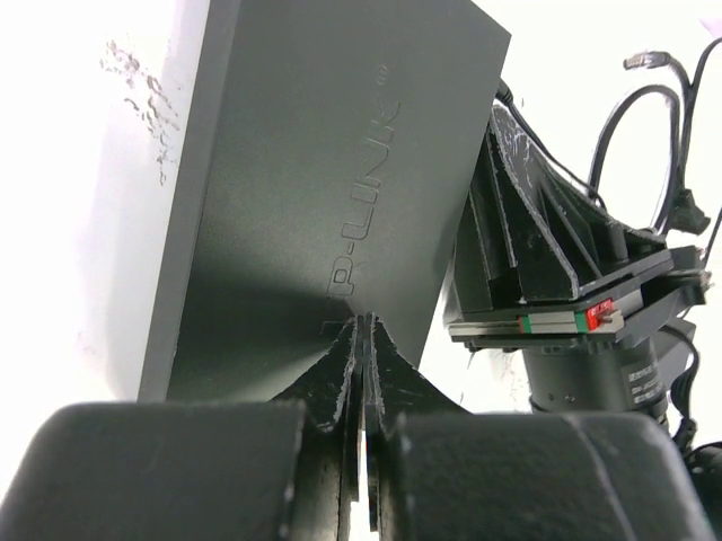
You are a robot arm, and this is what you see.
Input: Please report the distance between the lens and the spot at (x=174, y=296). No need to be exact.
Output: around 0.12 meters
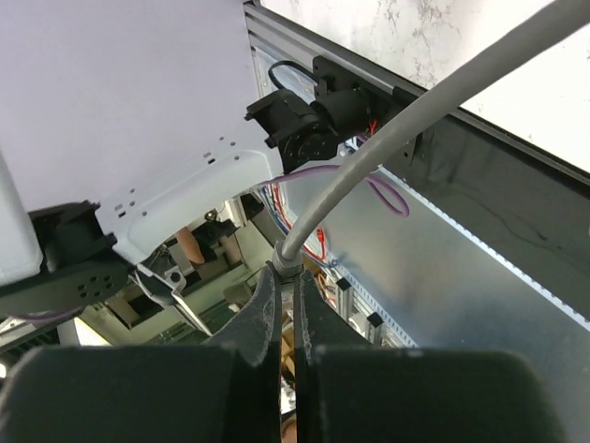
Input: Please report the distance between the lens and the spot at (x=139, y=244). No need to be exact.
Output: around 0.38 meters
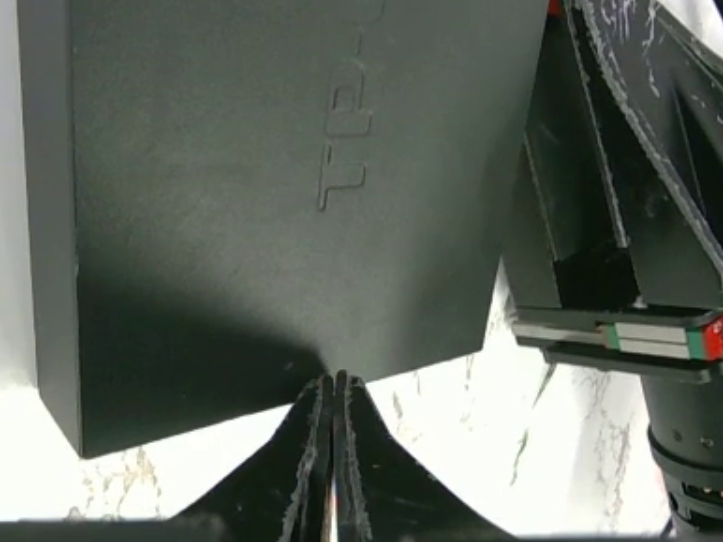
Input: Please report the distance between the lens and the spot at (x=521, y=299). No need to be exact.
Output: around 0.21 meters
